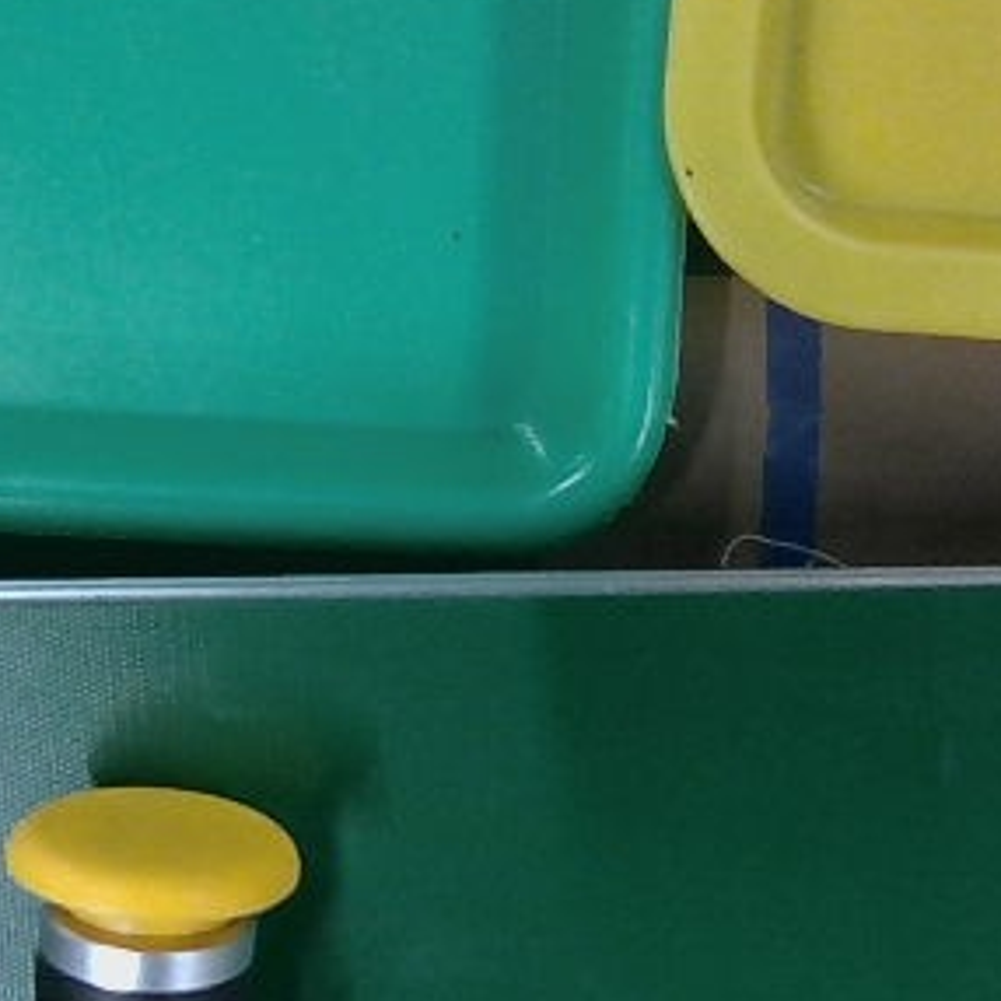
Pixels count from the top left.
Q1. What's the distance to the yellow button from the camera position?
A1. around 212 mm

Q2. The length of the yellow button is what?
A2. around 38 mm

